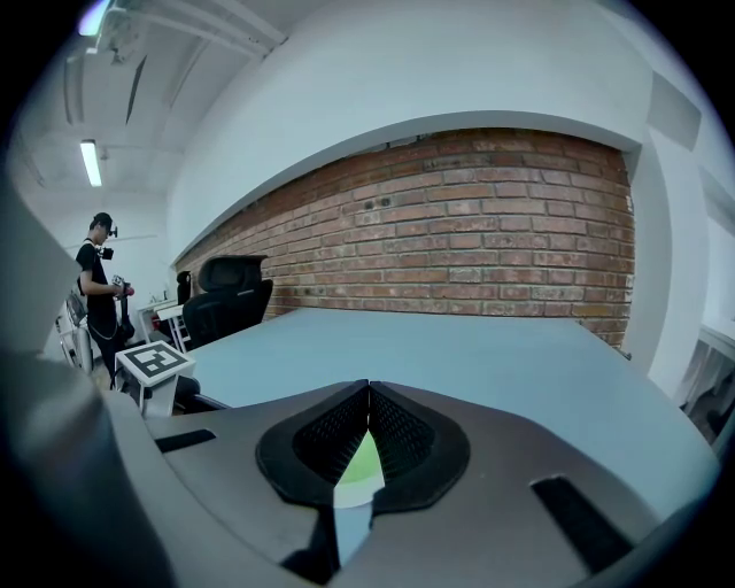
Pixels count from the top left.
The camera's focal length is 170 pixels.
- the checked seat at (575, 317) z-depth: no checked seat in this image
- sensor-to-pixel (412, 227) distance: 588 mm
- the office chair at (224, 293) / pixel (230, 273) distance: 83 mm
